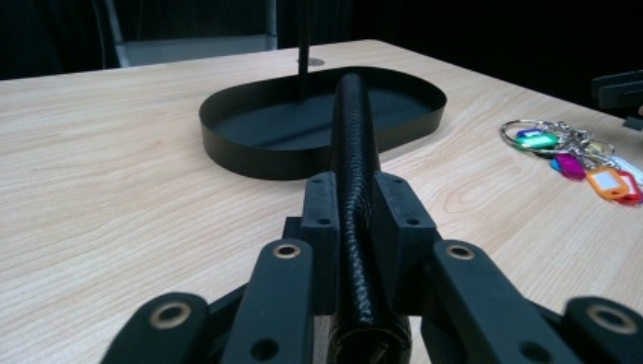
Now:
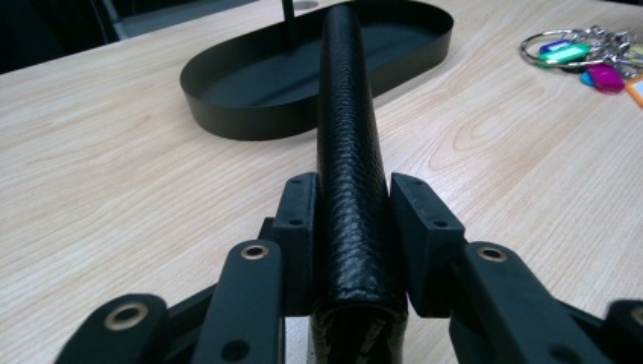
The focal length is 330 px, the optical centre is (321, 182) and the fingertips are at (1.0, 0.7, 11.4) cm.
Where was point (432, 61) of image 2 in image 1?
[427, 130]
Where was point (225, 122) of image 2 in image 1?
[235, 157]
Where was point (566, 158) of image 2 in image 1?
[539, 231]
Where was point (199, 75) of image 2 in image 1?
[215, 109]
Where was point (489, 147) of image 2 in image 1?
[474, 213]
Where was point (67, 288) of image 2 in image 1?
[67, 301]
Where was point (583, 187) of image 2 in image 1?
[554, 258]
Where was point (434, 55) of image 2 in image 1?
[429, 125]
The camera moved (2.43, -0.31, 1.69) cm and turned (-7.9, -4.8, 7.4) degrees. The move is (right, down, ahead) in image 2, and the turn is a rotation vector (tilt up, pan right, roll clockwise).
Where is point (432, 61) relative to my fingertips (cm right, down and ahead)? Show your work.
Same point in image 1: (427, 130)
Lens distortion: small, but the parallax is too slight for a reliable depth
Estimated depth ≈ 32.5 cm
Right of the camera = (x − centre x) × depth ÷ focal length = (432 − 321) × 32.5 ÷ 330 = 10.9 cm
Down from the camera = (y − centre y) × depth ÷ focal length = (61 − 182) × 32.5 ÷ 330 = -11.9 cm
From the fingertips = (right, down, depth) − fingertips = (10.9, -11.9, 32.5) − (1.0, 0.7, 11.4) = (9.9, -12.6, 21.1) cm
Would closing now pinch that exact spot? no
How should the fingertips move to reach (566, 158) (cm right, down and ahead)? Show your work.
Same point in image 1: (539, 231)
Lens distortion: small
With the camera's turn undone = (539, 231) rotated by (7.9, 4.8, -7.4) degrees = (582, 155)
Parallax in x = 582 − 566 = 16 px
Pixels from centre = 582 − 321 = 261 px
Depth = (focal length × move right − pixels from centre × move ahead) ÷ parallax = (330 × 2.43 − 261 × 1.69) ÷ 16 = (801.9 − 441.09) ÷ 16 = 360.81 ÷ 16 = 22.6 cm
Right of the camera = (x − centre x) × depth ÷ focal length = (566 − 321) × 22.6 ÷ 330 = 16.8 cm
Down from the camera = (y − centre y) × depth ÷ focal length = (158 − 182) × 22.6 ÷ 330 = -1.6 cm
From the fingertips = (right, down, depth) − fingertips = (16.8, -1.6, 22.6) − (1.0, 0.7, 11.4) = (15.8, -2.3, 11.2) cm
Would closing now pinch that exact spot? no
